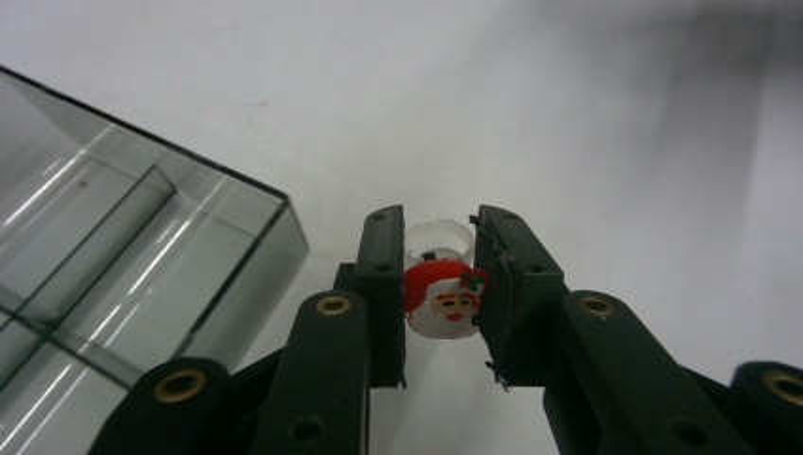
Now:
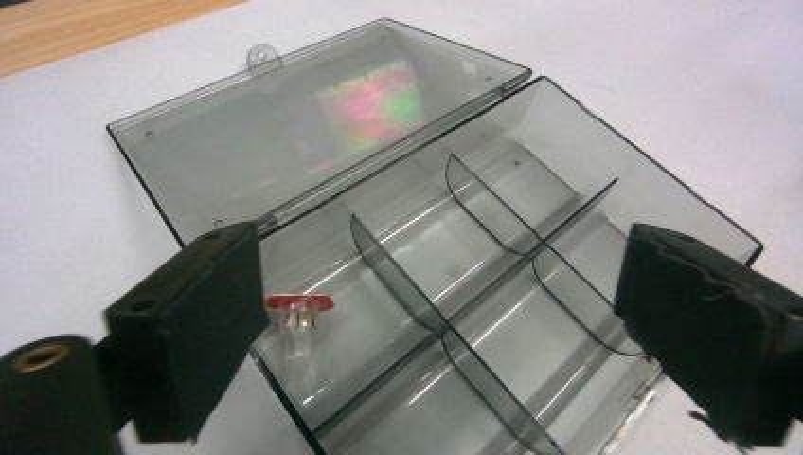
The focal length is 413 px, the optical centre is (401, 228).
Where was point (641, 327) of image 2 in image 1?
on the gripper
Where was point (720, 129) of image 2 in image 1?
[378, 24]
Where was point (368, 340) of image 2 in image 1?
out of view
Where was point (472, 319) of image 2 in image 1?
out of view
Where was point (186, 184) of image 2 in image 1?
out of view
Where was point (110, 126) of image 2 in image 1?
out of view
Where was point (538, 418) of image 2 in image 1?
out of view
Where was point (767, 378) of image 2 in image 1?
on the gripper
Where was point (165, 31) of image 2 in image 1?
out of view
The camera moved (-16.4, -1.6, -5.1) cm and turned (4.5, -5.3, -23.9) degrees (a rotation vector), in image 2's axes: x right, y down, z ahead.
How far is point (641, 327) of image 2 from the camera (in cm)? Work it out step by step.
Same point in image 1: it moves with the camera, so can't triangulate
Depth by eye ≈ 8.6 cm
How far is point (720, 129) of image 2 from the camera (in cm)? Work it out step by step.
Same point in image 1: (378, 24)
Lens distortion: small
With the camera's turn undone = (378, 24) rotated by (-4.5, 5.3, 23.9) degrees = (491, 76)
Disparity in x = 491 - 720 = -229 px
Pixels from centre = 491 - 401 = 90 px
Depth = (focal length × move right - pixels from centre × move ahead) / disparity = (413 × (-16.4) - 90 × (-5.1)) / (-229) = (-6773.2 - (-459)) / (-229) = -6314.2 / (-229) = 27.6 cm
